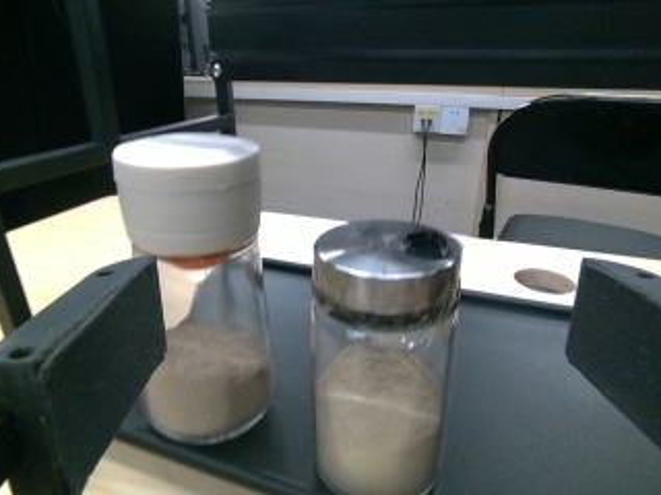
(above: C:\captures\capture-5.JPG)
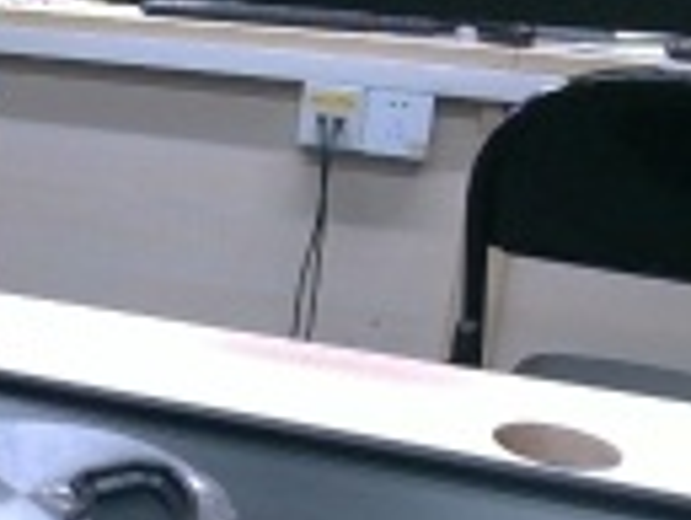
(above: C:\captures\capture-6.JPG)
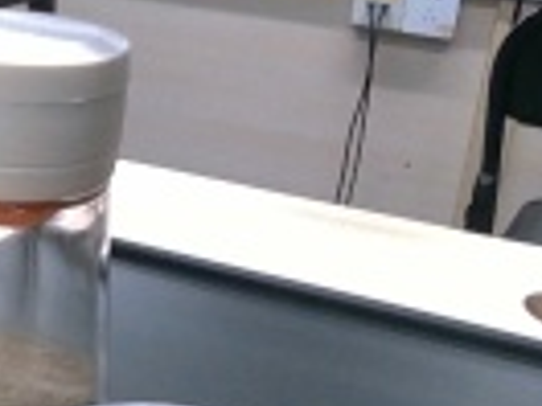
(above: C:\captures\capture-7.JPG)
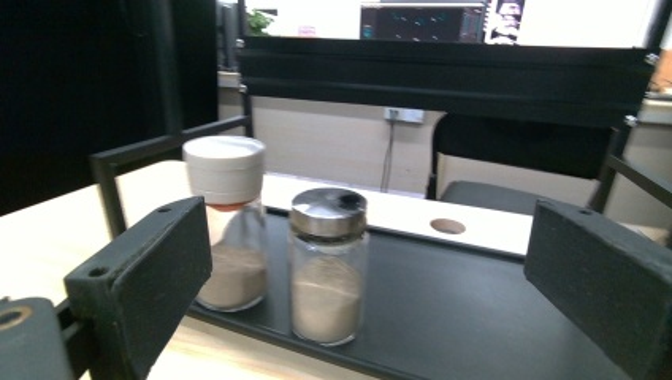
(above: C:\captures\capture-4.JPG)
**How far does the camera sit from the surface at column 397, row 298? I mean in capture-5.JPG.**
The depth is 0.149 m.

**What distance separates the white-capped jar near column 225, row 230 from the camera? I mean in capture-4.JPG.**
Around 0.256 m.

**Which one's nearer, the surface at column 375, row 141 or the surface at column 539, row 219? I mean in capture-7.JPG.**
Pretty sure it's the surface at column 539, row 219.

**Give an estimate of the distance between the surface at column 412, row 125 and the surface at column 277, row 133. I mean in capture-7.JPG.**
My estimate is 0.257 m.

